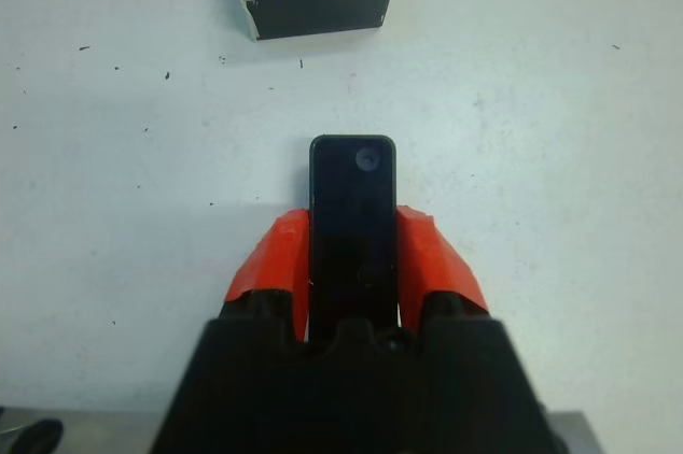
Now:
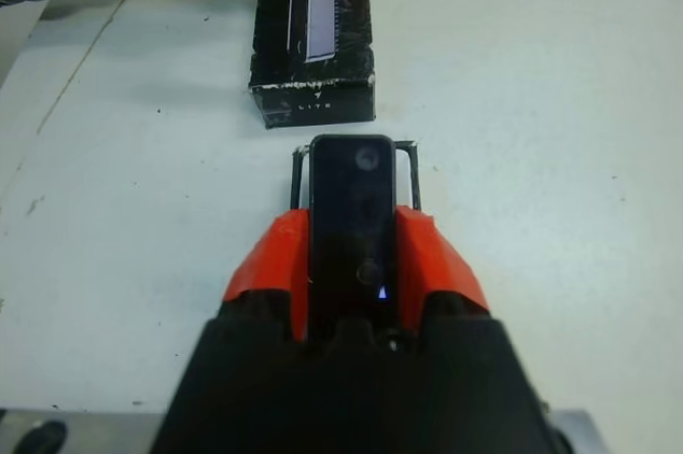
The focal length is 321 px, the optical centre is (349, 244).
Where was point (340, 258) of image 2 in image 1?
moved
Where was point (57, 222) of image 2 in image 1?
out of view
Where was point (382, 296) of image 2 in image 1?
moved
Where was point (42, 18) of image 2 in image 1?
out of view
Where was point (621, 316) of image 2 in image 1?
out of view
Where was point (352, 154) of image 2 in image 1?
moved
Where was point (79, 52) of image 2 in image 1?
out of view
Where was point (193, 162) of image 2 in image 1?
out of view
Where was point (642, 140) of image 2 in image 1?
out of view
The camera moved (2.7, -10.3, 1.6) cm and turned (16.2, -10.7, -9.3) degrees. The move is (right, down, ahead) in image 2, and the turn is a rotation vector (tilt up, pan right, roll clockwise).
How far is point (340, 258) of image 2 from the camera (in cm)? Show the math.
Match in image 1: it moved, so can't triangulate
Depth by eye ≈ 10.8 cm
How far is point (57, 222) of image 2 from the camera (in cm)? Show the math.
Match in image 1: out of view, so can't triangulate
Depth by eye ≈ 15.2 cm
